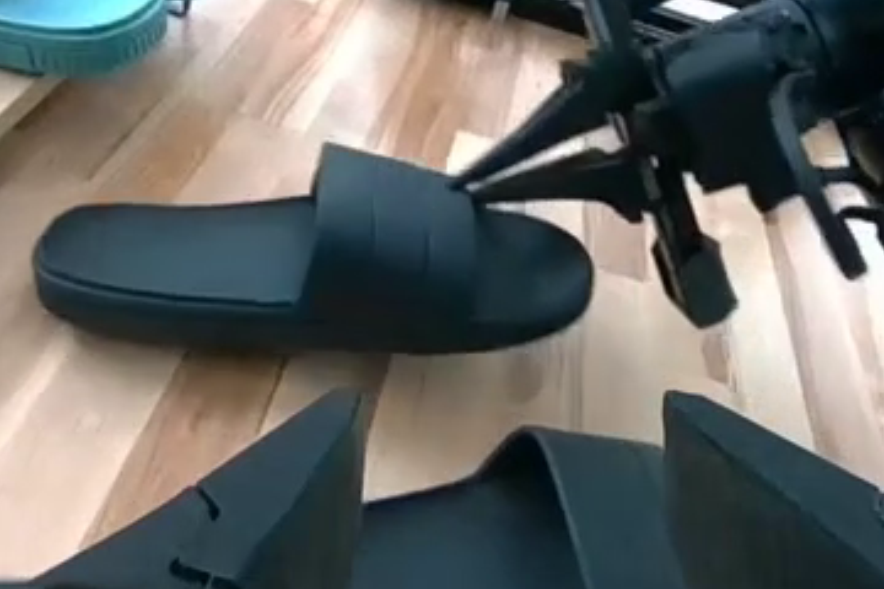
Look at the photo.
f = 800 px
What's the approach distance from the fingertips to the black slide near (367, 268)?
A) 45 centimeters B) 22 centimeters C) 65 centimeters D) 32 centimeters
B
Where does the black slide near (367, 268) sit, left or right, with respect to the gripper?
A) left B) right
A
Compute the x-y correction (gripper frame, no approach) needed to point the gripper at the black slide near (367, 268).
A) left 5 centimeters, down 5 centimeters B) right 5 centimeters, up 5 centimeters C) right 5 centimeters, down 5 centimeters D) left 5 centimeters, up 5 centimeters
A
